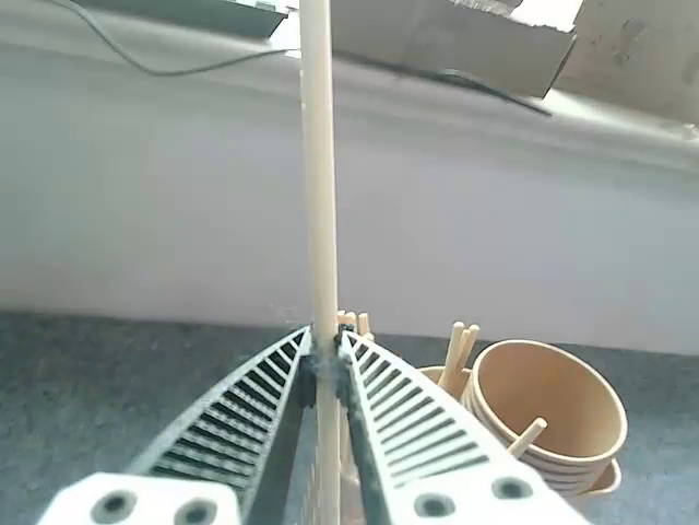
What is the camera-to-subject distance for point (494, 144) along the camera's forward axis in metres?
0.431

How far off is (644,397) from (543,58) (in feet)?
1.288

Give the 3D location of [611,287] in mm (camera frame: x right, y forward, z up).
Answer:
(284, 538, -27)

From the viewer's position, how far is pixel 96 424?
385mm

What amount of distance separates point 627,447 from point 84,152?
55.4 centimetres

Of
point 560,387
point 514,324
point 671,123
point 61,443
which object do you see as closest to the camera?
point 560,387

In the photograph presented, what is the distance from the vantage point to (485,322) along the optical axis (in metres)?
0.551

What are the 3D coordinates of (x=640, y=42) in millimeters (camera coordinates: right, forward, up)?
(251, 425, 190)

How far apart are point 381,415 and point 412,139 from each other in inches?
14.17

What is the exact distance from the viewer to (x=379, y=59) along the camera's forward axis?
354 millimetres

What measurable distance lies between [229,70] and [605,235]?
390mm

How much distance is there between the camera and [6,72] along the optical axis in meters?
0.359

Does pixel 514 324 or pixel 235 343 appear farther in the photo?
pixel 514 324

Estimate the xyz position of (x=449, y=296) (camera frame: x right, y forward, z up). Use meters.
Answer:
(0.107, 0.526, -0.037)

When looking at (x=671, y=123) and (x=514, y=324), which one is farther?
(x=514, y=324)

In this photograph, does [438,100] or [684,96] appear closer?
[438,100]

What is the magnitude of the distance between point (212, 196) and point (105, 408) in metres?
0.194

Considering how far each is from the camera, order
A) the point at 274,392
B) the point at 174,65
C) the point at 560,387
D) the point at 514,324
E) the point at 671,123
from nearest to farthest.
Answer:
the point at 274,392
the point at 560,387
the point at 174,65
the point at 671,123
the point at 514,324

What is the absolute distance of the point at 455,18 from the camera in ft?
1.102

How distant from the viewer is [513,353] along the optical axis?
0.900 feet

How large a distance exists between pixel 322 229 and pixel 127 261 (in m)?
0.397

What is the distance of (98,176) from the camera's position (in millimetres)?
410

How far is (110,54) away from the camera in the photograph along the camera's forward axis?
330 mm
